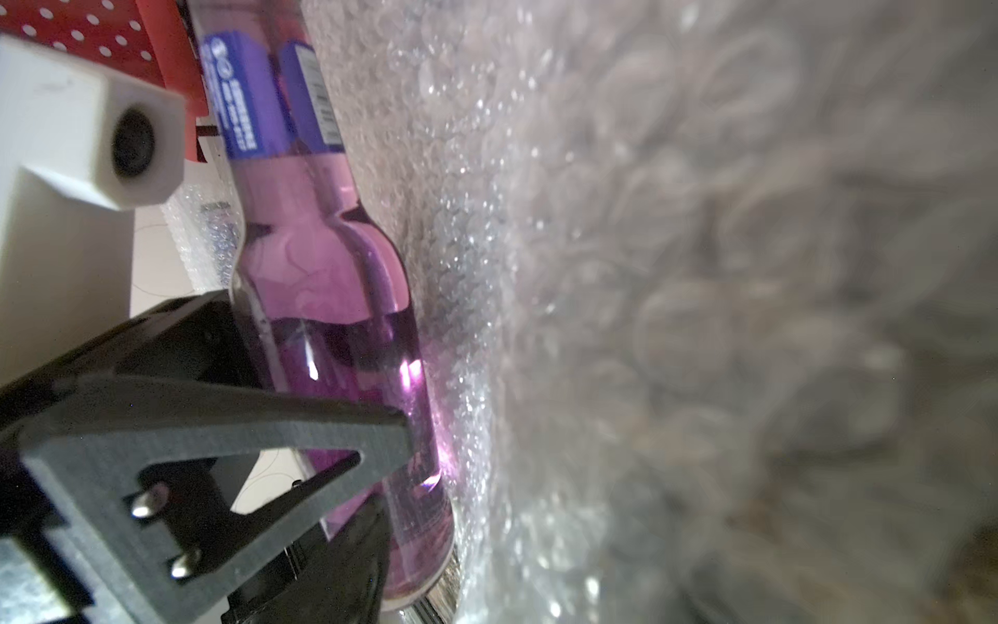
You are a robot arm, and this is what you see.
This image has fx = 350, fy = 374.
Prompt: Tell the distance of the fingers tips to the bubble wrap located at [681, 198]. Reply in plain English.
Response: From the end effector fingertips to the bubble wrap located at [681, 198] it is 8.3 cm.

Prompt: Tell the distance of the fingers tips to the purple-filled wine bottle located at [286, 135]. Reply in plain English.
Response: From the end effector fingertips to the purple-filled wine bottle located at [286, 135] it is 11.2 cm.

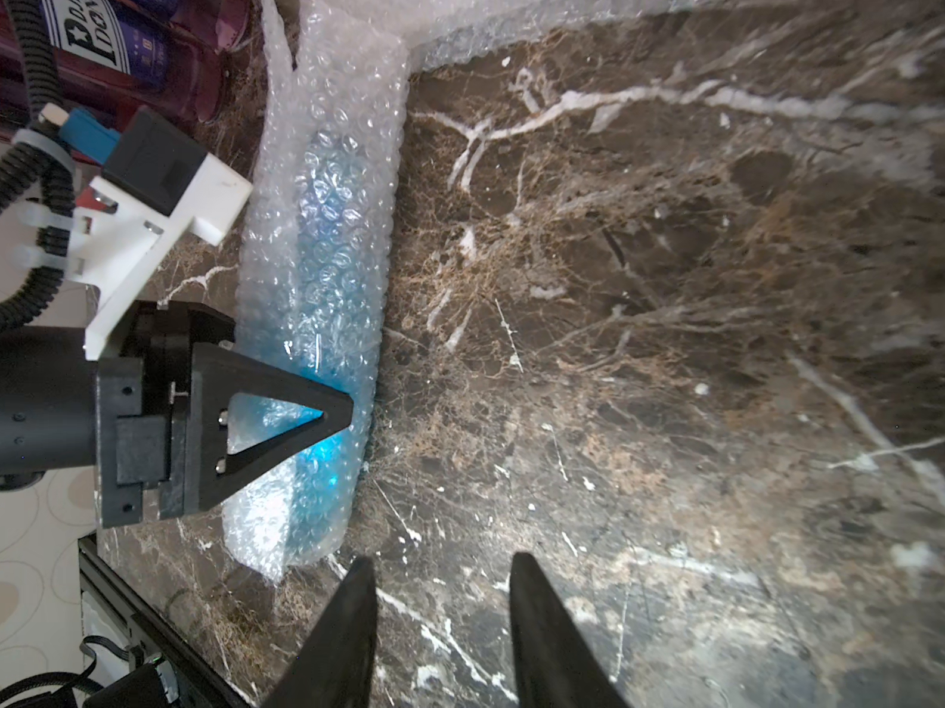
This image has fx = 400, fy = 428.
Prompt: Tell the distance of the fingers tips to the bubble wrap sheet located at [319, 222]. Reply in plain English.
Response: From the end effector fingertips to the bubble wrap sheet located at [319, 222] it is 15.6 cm.

